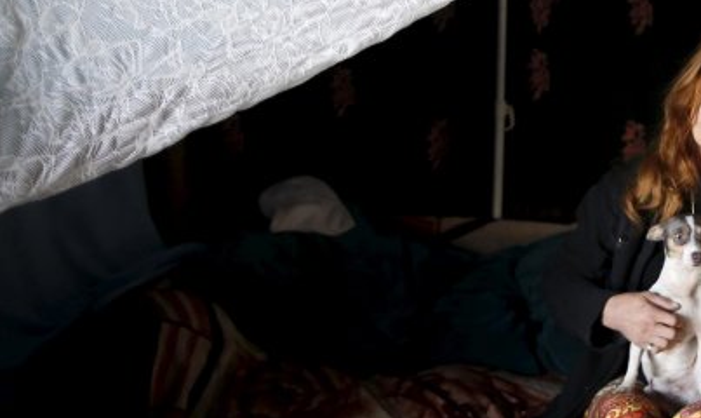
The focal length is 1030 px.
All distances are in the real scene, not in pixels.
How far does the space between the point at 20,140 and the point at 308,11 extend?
48 centimetres

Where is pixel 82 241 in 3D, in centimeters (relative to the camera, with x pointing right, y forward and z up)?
(-69, 289, -9)

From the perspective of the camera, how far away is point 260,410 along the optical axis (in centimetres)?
238

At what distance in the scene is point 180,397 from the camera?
2360 mm

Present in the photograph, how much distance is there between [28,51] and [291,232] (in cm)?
139

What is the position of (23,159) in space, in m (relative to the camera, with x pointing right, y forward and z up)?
(-0.49, 1.70, 0.07)

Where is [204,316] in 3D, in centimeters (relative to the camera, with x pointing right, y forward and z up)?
(-34, 253, -26)

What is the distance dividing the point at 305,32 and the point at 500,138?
187cm

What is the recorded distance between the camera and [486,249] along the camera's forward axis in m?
3.41

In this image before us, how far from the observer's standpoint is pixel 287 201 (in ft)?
10.4

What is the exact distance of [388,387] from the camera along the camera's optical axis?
2.50 metres

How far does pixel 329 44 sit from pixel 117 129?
0.35 metres

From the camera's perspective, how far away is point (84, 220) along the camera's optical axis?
9.52ft

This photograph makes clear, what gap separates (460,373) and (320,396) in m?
0.37

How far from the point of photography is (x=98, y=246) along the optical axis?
9.53ft

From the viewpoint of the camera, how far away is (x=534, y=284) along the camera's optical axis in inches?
114

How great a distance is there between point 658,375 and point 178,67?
1.09 metres

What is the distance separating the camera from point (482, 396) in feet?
7.95
